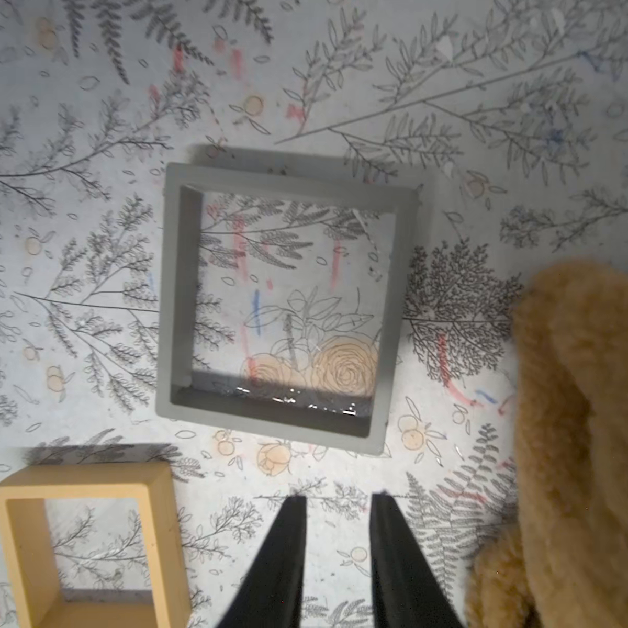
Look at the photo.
Input: After a 3.8 centimetres push forward along its pointing axis, is the end effector still shy of the grey brooch box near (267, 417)?
Output: Yes
Input: The gripper must shift which way to line up with the grey brooch box, left or right?
Output: Left
